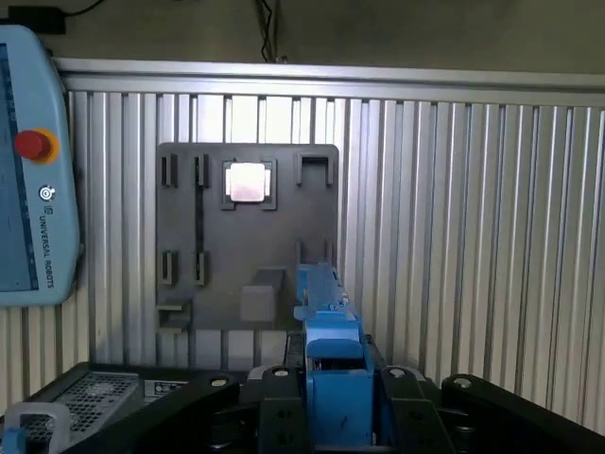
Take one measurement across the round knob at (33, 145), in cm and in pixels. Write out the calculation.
True size: about 2.8 cm
Opposite edges: (33, 130), (33, 159)
Size in pixels = 159 - 130 = 29 px
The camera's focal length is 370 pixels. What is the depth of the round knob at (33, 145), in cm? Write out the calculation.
Distance = focal length * true size / size in pixels = 370 * 2.8 / 29 = 35.7 cm
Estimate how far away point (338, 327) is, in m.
0.123
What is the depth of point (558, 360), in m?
0.443
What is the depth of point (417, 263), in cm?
43.5
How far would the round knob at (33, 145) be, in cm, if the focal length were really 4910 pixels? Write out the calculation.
Distance = focal length * true size / size in pixels = 4910 * 2.8 / 29 = 474.1 cm
